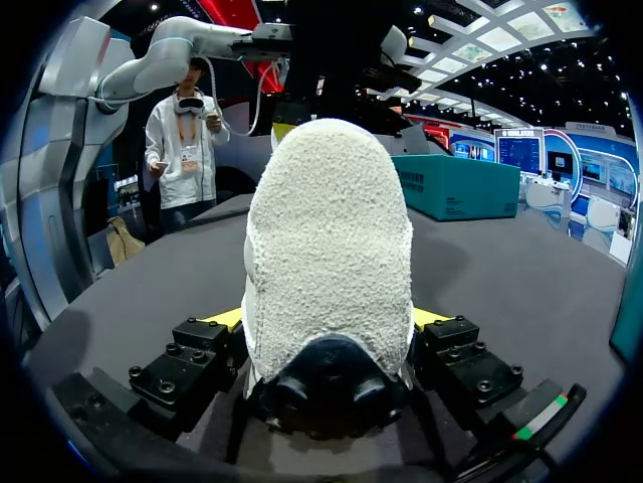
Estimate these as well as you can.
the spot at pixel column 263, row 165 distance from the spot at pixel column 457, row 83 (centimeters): 646.9
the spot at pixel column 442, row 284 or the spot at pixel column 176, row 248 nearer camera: spot at pixel column 442, row 284
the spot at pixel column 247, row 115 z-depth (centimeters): 229.5
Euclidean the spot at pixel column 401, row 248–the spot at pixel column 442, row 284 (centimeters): 16.6
